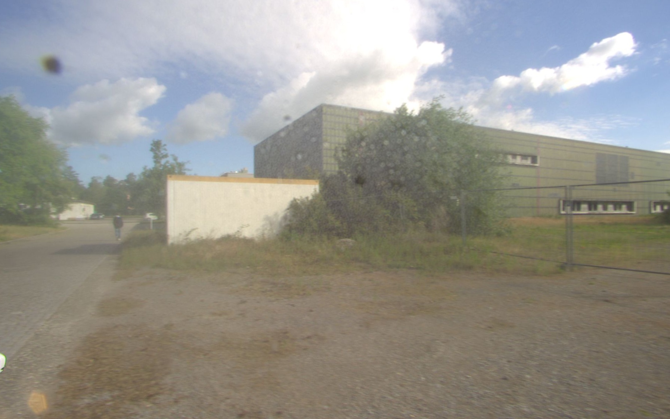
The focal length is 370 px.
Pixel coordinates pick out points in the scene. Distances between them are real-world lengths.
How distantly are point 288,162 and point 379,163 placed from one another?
23.0 m

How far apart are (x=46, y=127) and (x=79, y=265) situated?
24.5m

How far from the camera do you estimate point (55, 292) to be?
6.86 meters

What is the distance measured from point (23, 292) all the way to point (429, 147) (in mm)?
15557

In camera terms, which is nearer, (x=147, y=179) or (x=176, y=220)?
(x=176, y=220)

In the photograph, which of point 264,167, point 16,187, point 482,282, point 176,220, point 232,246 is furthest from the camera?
point 264,167

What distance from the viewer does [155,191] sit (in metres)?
61.1

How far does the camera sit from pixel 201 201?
1391 centimetres

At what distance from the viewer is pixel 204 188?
45.8ft

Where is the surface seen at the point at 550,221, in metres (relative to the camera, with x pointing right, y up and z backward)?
(21.23, -1.10, -36.42)

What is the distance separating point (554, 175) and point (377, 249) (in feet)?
142

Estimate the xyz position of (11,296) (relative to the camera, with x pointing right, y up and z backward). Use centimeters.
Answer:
(-591, -152, -660)

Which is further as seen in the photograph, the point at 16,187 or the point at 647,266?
the point at 16,187

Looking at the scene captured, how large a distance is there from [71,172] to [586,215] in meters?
60.4

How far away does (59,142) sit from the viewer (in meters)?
29.4

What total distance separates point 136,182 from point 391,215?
58396 millimetres

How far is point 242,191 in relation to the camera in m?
14.6

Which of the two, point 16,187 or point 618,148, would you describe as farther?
point 618,148

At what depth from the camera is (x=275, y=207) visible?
15.2 meters

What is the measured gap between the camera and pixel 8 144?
25.2 meters

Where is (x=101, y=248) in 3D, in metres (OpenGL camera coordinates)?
(-10.06, -1.63, -15.65)

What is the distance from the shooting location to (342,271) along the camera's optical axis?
360 inches

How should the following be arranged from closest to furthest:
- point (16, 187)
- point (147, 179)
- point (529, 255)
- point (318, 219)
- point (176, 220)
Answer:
1. point (529, 255)
2. point (176, 220)
3. point (318, 219)
4. point (16, 187)
5. point (147, 179)
